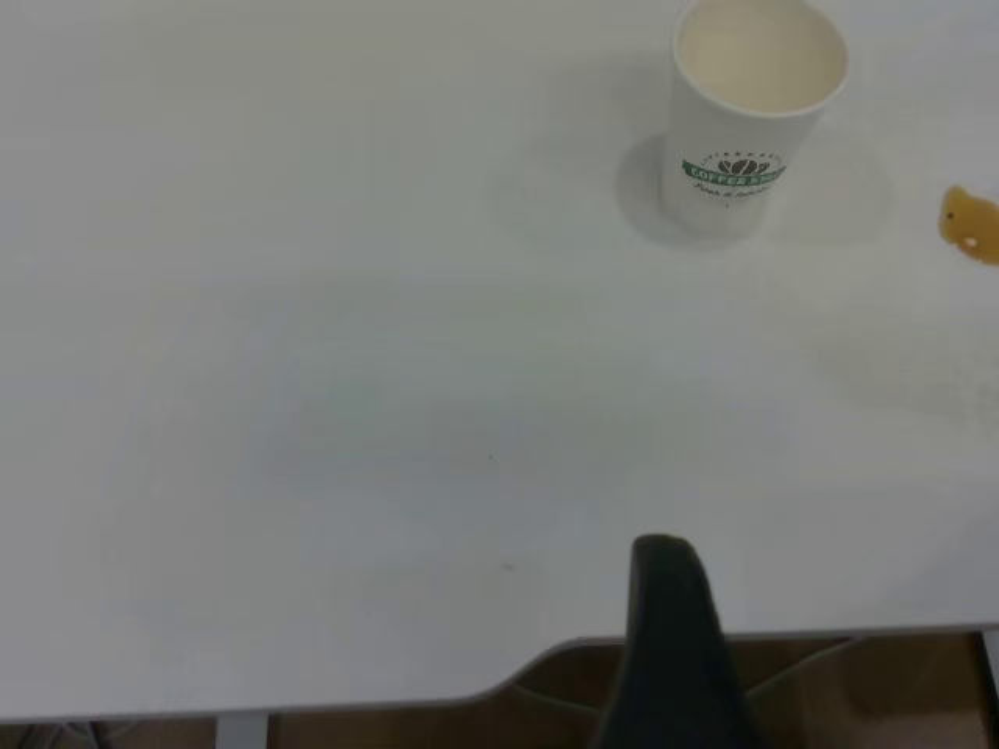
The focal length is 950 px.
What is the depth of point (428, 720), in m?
1.169
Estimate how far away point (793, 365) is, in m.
0.519
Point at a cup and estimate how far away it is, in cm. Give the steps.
Position in the image: (757, 63)
Endpoints: (670, 110), (814, 122)
Apparent size = sqrt((814 - 670)^2 + (122 - 110)^2) = 144 px
True size ≈ 7.2 cm
Distance = focal length * true size / apparent size = 950 * 7.2 / 144 = 47.5 cm
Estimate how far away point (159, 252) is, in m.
0.536
